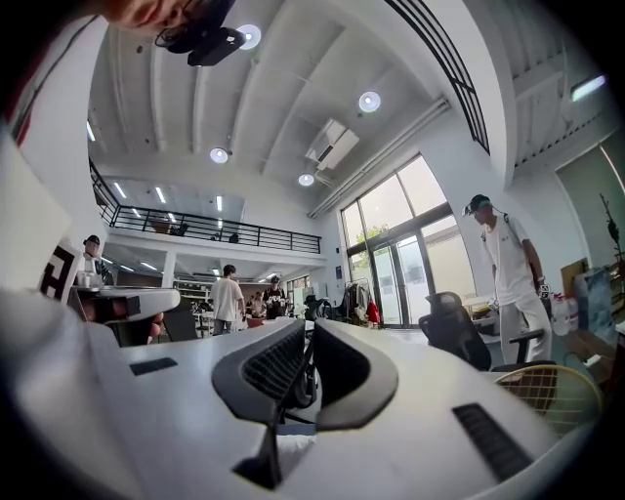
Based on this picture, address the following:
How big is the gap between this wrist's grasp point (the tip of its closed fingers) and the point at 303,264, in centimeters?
546.8

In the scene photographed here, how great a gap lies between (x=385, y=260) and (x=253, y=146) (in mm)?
5749

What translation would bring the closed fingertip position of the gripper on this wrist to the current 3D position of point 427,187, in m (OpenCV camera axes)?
(2.891, -1.601, 2.905)

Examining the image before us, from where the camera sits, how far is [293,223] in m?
5.95

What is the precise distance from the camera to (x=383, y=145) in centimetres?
362.3

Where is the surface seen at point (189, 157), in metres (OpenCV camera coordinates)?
(-4.829, -3.572, 4.247)

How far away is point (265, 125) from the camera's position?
146.36 inches

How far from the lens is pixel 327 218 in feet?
19.65

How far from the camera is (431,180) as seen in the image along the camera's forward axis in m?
2.92

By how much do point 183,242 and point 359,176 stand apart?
19.212 feet

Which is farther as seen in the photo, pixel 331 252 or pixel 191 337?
pixel 331 252

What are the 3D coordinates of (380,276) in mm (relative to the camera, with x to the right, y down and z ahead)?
(1996, 842, 4090)

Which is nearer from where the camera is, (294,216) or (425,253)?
(425,253)

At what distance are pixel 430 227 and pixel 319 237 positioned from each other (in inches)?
162.54

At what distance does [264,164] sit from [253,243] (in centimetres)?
313.3

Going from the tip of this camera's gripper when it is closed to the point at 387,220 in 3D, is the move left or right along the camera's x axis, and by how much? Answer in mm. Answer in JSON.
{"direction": "right", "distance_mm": 2186}

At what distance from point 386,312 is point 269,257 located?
13.416 feet

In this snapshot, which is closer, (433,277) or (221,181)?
(433,277)

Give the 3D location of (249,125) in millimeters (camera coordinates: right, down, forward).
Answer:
(-1985, -3865, 3628)

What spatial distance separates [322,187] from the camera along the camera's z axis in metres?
6.15

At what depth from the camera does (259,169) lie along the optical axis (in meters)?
5.38

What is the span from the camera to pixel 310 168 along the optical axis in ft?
17.37

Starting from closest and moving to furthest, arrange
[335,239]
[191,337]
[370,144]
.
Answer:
[191,337], [370,144], [335,239]

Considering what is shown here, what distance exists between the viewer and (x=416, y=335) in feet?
8.47

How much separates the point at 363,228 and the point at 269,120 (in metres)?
4.57

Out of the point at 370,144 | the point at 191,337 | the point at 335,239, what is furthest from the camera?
the point at 335,239

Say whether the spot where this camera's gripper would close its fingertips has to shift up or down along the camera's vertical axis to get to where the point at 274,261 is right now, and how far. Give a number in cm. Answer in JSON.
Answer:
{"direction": "down", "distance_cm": 39.5}
